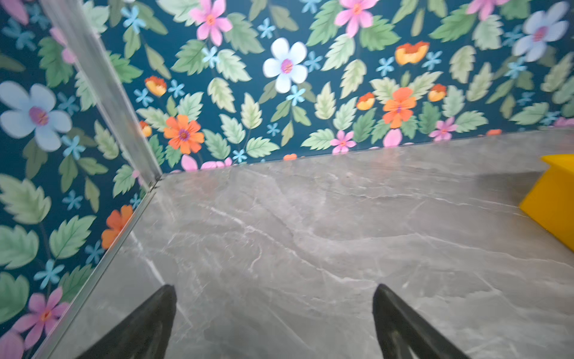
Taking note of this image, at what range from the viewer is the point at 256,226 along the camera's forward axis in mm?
329

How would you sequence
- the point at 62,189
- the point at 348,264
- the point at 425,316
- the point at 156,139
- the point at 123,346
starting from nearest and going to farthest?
the point at 123,346, the point at 425,316, the point at 348,264, the point at 62,189, the point at 156,139

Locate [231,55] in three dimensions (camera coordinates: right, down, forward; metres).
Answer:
(-0.092, -0.228, 0.393)

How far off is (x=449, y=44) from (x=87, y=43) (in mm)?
691

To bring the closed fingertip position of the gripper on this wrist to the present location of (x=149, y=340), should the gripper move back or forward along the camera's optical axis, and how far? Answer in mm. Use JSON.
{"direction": "back", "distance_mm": 21}

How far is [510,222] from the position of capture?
28.5 centimetres

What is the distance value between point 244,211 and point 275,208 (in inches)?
2.23

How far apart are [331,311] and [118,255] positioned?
1.067 ft

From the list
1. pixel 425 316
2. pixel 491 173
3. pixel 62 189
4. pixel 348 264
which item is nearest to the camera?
pixel 425 316

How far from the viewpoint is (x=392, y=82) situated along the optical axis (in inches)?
17.22

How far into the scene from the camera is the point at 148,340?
0.236 ft

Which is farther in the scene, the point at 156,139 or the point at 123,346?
the point at 156,139

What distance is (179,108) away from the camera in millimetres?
438

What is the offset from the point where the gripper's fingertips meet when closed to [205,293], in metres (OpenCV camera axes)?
(-0.089, 0.081, 0.155)

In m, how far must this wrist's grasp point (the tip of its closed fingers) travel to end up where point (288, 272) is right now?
0.18

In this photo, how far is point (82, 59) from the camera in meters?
0.35

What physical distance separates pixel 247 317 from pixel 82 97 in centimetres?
42.9

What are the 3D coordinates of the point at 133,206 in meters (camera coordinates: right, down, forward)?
(-0.307, 0.054, 0.426)

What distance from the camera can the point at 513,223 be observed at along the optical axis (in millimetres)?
283

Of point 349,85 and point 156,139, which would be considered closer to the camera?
point 349,85

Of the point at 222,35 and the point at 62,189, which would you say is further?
the point at 222,35

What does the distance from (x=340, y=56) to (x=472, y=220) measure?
35.0 centimetres

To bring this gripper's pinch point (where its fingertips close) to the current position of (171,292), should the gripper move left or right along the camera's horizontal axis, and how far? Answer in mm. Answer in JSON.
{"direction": "left", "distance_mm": 46}

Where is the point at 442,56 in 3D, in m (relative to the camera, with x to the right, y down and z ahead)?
(0.343, -0.239, 0.416)

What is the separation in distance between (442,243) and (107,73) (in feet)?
2.06

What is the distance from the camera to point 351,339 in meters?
0.20

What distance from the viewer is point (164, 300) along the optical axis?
81mm
